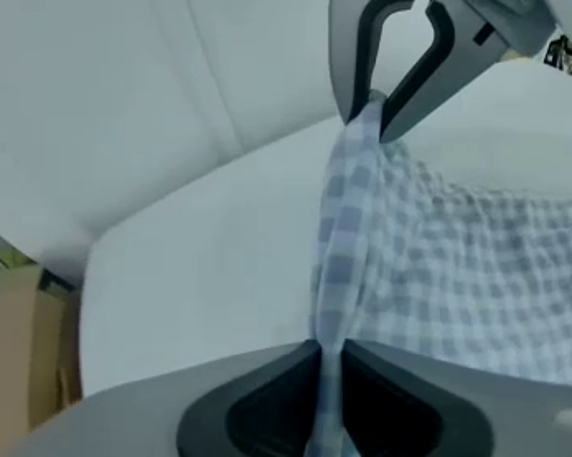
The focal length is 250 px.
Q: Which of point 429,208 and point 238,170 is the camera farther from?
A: Point 238,170
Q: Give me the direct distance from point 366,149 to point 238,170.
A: 25.4 cm
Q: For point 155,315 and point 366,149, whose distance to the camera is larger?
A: Point 155,315
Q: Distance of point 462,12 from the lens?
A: 8.1 cm
